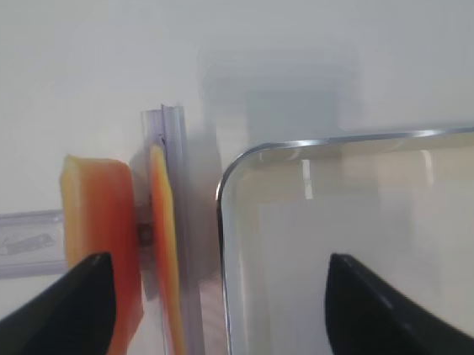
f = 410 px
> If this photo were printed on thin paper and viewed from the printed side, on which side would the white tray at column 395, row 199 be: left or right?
right
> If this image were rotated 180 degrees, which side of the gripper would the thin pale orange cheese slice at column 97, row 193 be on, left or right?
right
